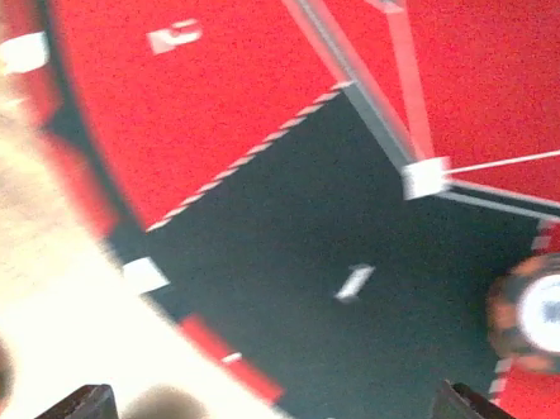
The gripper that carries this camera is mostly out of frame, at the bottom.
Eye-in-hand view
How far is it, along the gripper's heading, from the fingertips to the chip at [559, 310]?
6.5 cm.
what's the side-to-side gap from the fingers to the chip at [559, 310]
Right by 9.4 cm.
